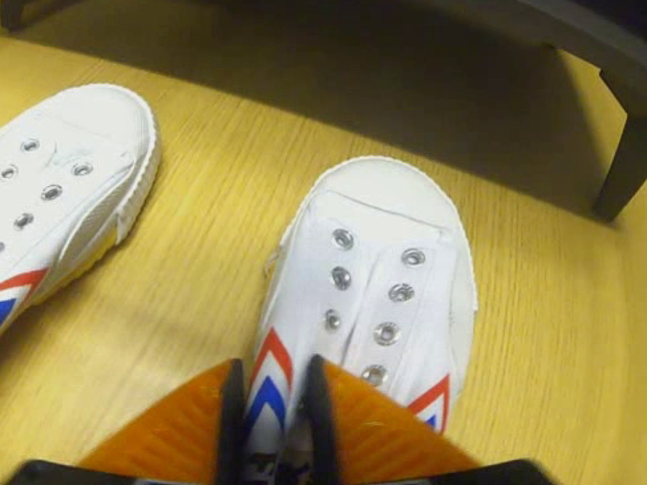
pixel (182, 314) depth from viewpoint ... 6.3 inches
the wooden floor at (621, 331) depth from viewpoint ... 8.0 inches
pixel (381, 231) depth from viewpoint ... 6.3 inches
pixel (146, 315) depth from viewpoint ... 6.1 inches
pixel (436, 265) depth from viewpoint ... 6.1 inches
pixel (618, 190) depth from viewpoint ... 8.9 inches
